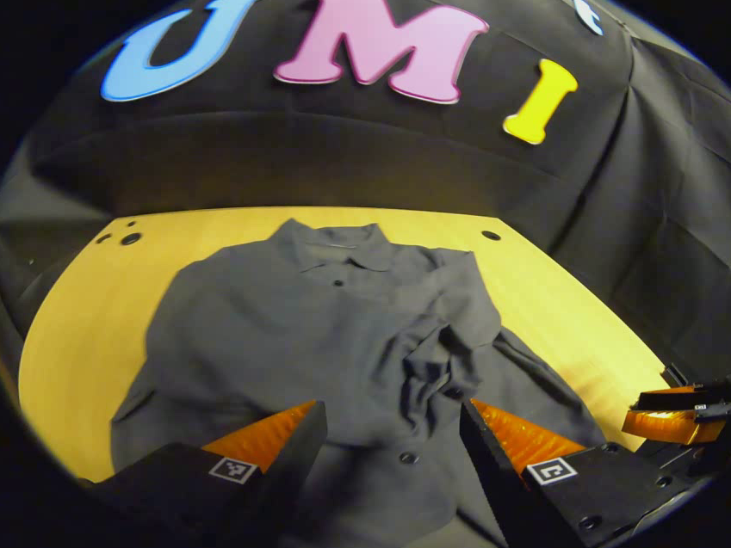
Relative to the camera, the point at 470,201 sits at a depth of 68.5 centimetres.
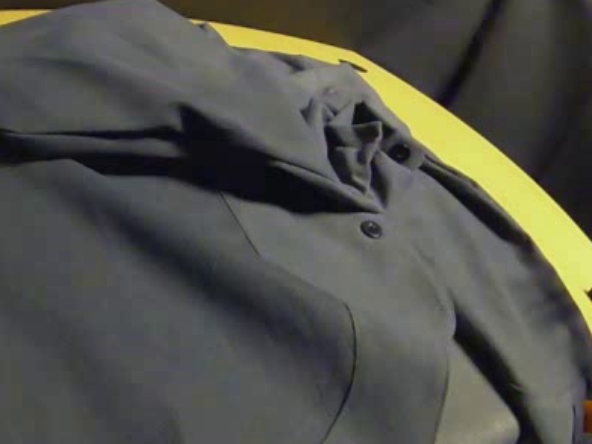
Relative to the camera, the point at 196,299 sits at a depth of 21.1 centimetres.
